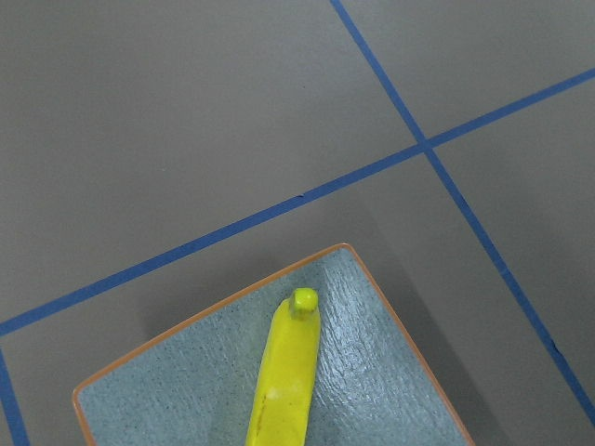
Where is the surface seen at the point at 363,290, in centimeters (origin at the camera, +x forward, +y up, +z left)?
(31.2, -4.8, -4.8)

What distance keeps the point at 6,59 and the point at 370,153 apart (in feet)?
1.158

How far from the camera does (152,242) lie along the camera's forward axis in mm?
366

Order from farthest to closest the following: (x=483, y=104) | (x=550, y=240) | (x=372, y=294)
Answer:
(x=483, y=104) → (x=550, y=240) → (x=372, y=294)

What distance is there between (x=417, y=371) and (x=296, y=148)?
221mm

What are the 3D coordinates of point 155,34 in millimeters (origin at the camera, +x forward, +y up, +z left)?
(427, 188, 140)

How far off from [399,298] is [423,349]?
0.046m

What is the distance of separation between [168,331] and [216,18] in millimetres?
322

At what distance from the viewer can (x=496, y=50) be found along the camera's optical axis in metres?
0.468

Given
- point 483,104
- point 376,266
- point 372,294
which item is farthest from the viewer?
point 483,104

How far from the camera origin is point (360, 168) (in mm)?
407

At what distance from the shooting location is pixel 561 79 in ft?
1.528

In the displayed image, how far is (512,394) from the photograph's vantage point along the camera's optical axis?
361mm

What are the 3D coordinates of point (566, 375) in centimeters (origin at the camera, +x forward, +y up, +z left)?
(37.0, -13.0, -23.2)

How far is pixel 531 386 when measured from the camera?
36.4 centimetres

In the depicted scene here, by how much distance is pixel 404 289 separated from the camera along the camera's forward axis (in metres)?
0.377

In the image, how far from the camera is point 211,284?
14.19 inches

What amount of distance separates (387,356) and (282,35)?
0.329 m

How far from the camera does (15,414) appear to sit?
0.317m

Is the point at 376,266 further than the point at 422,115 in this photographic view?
No

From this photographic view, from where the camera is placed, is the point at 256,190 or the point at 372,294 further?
the point at 256,190

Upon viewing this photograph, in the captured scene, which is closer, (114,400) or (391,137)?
(114,400)

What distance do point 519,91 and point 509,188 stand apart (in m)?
0.114
